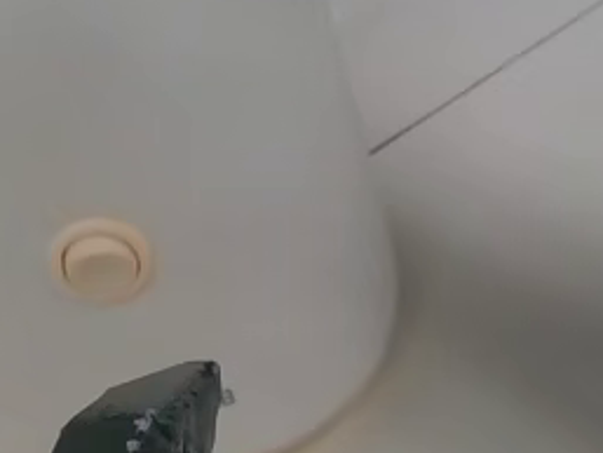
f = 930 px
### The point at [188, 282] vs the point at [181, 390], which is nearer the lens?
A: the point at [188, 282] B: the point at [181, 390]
B

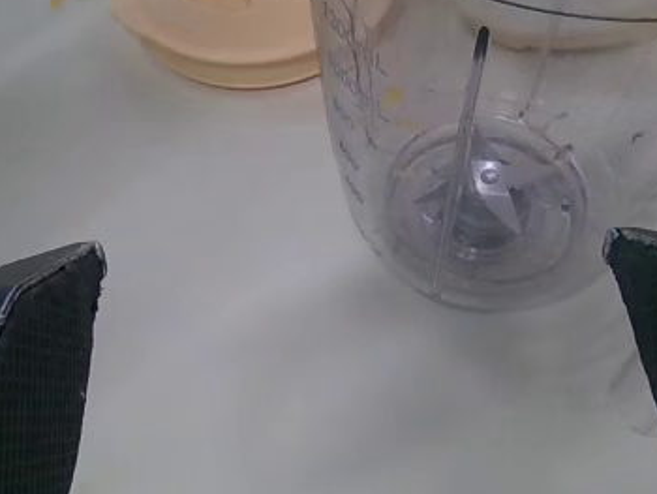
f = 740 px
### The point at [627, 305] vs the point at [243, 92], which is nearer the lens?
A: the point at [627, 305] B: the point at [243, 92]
A

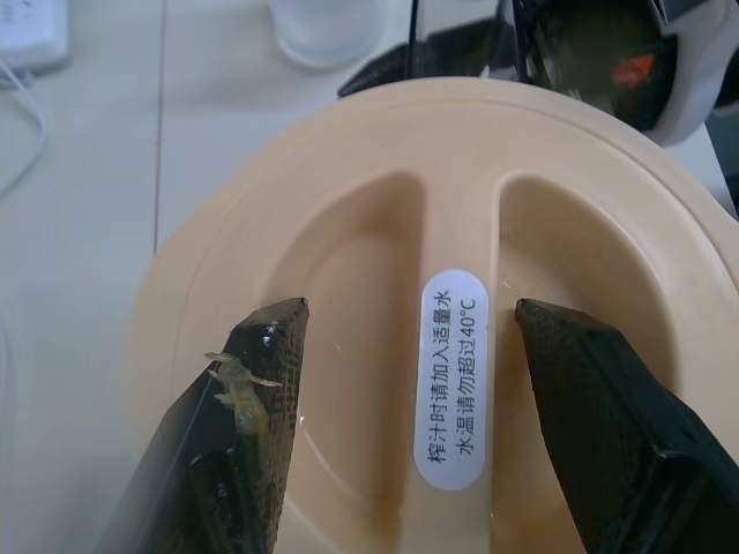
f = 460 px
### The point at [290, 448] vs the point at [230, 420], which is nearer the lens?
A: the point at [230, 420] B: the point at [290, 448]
A

